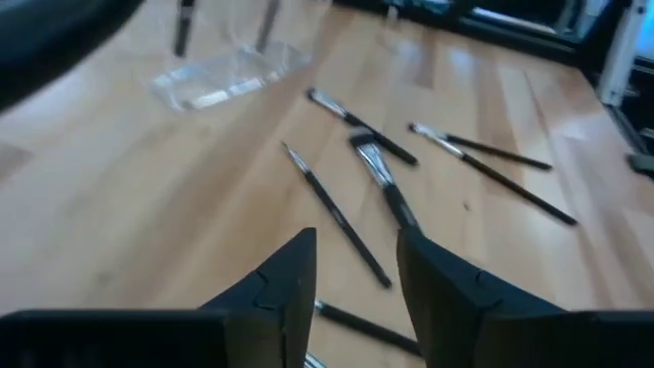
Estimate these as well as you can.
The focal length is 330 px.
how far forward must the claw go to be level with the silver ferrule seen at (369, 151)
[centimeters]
18.1cm.
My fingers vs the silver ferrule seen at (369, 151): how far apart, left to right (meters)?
Right: 0.023m.
